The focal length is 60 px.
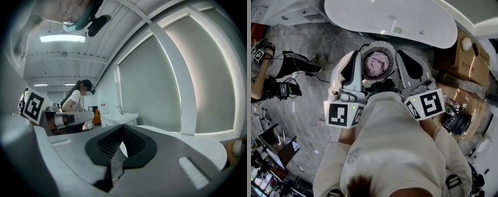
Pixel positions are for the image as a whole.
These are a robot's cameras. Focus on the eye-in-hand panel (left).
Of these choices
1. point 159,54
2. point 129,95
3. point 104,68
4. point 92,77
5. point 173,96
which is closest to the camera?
point 173,96

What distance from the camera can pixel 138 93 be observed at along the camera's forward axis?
1.346 meters

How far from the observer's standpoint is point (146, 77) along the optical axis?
1.166 metres

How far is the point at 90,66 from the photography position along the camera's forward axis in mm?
2284

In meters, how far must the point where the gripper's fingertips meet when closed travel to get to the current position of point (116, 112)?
1.884

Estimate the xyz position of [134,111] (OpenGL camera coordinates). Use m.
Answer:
(0.263, -0.399, -1.465)

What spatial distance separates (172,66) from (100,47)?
1.962 meters

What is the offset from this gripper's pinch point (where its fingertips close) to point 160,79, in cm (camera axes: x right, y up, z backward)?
(66.5, 36.5, -83.6)

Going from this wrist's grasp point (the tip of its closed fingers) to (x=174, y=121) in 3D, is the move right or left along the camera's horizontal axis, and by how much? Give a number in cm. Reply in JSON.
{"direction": "right", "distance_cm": 84.0}

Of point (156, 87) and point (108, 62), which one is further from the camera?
point (108, 62)

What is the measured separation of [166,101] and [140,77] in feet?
2.531

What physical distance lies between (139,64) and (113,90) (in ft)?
3.969

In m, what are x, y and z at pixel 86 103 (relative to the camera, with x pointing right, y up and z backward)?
(-3.095, -0.631, -4.267)

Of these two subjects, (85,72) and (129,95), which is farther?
(85,72)

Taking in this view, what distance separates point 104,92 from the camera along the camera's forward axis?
109.33 inches

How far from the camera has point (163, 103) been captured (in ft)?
2.957

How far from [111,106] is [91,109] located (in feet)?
9.806

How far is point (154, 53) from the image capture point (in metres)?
0.955

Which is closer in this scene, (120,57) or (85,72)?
(120,57)

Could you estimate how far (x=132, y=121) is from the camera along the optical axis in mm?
1138

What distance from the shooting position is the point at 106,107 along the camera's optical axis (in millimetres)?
2549

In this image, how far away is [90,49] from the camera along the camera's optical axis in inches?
55.81

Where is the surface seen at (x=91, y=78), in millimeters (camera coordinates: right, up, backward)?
(-2030, 1109, -3349)

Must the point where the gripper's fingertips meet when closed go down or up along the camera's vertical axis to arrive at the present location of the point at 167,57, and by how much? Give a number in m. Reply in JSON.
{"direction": "up", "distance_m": 0.745}

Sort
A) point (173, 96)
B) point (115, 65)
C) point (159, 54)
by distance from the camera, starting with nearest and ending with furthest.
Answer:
point (173, 96) → point (159, 54) → point (115, 65)

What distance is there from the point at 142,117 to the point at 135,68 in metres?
1.220

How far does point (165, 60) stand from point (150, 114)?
106.7cm
